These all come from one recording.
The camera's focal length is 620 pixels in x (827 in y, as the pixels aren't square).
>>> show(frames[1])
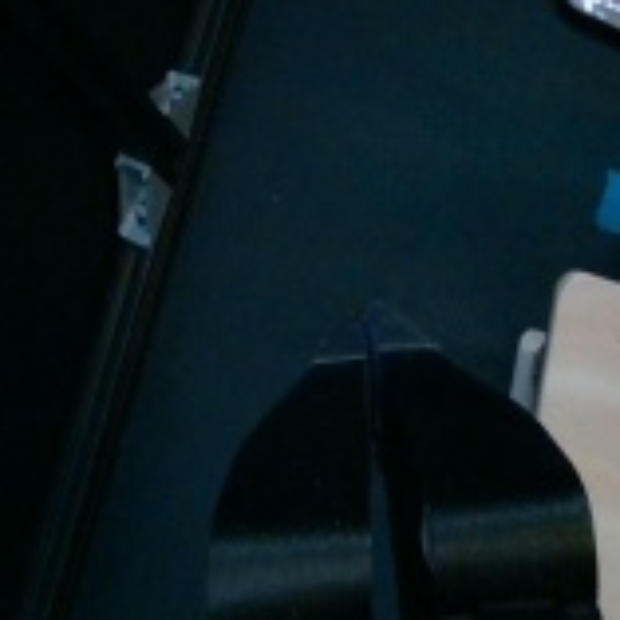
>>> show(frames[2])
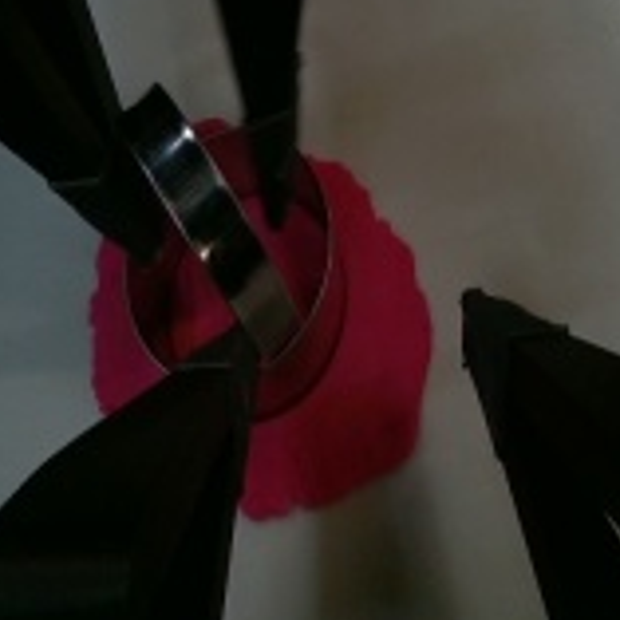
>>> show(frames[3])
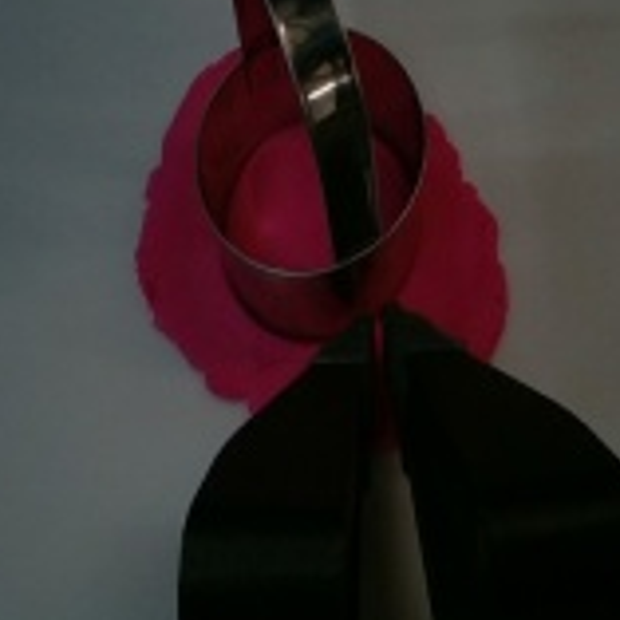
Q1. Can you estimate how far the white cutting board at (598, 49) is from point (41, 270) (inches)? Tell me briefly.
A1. ~7.4 inches

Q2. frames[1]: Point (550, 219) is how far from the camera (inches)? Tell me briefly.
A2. 12.5 inches from the camera.

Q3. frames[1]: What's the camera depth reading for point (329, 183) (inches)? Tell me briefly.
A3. About 13.5 inches from the camera.

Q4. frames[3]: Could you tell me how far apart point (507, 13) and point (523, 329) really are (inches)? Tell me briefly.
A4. I get 3.6 inches.

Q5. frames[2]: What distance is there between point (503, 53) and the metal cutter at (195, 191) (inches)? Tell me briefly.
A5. Around 5.2 inches, point to point.

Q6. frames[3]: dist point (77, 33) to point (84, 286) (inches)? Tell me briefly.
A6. 3.1 inches or so.

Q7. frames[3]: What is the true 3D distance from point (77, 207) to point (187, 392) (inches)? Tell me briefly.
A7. It comes to 2.4 inches.

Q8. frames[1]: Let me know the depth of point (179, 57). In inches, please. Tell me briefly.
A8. Approximately 13.9 inches.

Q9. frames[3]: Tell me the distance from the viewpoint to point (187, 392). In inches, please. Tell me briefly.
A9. 6.9 inches or so.

